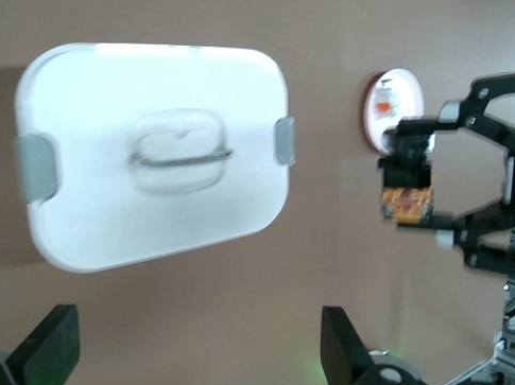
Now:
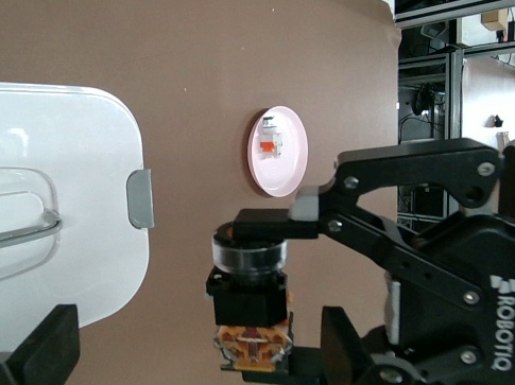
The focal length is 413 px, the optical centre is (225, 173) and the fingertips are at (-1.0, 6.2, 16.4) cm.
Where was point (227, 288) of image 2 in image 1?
[393, 163]
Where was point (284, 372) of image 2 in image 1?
[426, 223]
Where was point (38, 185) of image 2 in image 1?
[215, 124]
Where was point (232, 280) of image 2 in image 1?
[396, 158]
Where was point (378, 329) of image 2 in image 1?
[496, 202]
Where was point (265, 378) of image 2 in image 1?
[413, 227]
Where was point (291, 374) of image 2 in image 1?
[431, 224]
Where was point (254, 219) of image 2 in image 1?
[413, 119]
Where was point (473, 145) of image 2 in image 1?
out of view
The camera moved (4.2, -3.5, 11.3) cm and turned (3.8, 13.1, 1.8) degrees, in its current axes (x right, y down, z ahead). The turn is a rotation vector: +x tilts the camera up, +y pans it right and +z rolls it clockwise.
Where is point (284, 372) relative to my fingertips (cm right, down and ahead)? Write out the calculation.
In image 1: (426, 223)
Lens distortion: small
With the camera's turn undone = (426, 223) rotated by (-3.8, -13.1, -1.8) degrees = (322, 242)
Parallax in y = 242 - 372 = -130 px
Pixels from centre = 242 - 173 = 69 px
Depth = (focal length * move down - pixels from centre * move ahead) / parallax = (413 * (-3.5) - 69 * 11.3) / (-130) = (-1445.5 - 779.7) / (-130) = -2225.2 / (-130) = 17.1 cm
Right of the camera = (x - centre x) * depth / focal length = (284 - 225) * 17.1 / 413 = 2.4 cm
Down from the camera = (y - centre y) * depth / focal length = (372 - 173) * 17.1 / 413 = 8.2 cm
From the fingertips = (right, down, depth) - fingertips = (2.4, 8.2, 17.1) - (-1.0, 6.2, 16.4) = (3.4, 2.0, 0.7) cm
Is that point where the fingertips would close? no
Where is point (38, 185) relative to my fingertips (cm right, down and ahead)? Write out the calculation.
In image 1: (215, 124)
Lens distortion: small
With the camera's turn undone = (215, 124) rotated by (-3.8, -13.1, -1.8) degrees = (117, 152)
Parallax in x = 117 - 38 = 79 px
Pixels from centre = 117 - 225 = -108 px
Depth = (focal length * move right - pixels from centre * move ahead) / parallax = (413 * 4.2 - (-108) * 11.3) / 79 = (1734.6 - (-1220.4)) / 79 = 2955 / 79 = 37.4 cm
Right of the camera = (x - centre x) * depth / focal length = (38 - 225) * 37.4 / 413 = -16.9 cm
Down from the camera = (y - centre y) * depth / focal length = (185 - 173) * 37.4 / 413 = 1.1 cm
From the fingertips = (right, down, depth) - fingertips = (-16.9, 1.1, 37.4) - (-1.0, 6.2, 16.4) = (-15.9, -5.1, 21.0) cm
Is that point where the fingertips would close? no
